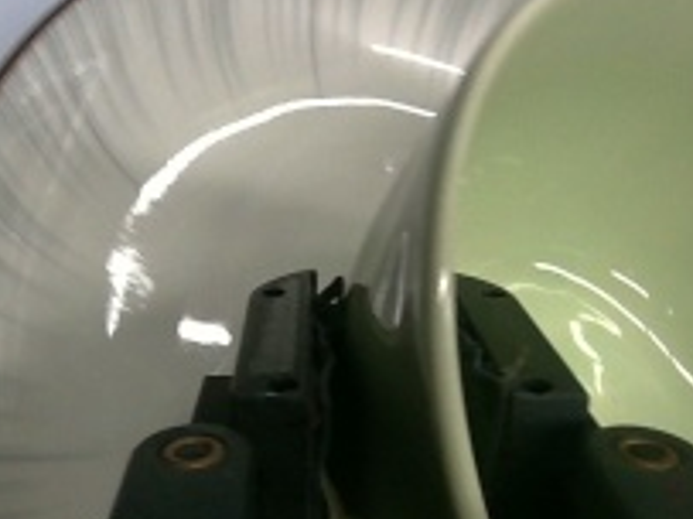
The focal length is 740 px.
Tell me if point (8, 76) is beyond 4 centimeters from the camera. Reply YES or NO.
YES
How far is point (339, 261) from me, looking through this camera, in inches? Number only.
5.6
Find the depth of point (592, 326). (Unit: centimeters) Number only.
18.6
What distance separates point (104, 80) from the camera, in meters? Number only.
0.116
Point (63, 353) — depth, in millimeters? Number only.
106
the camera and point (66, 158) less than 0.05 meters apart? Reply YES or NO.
NO
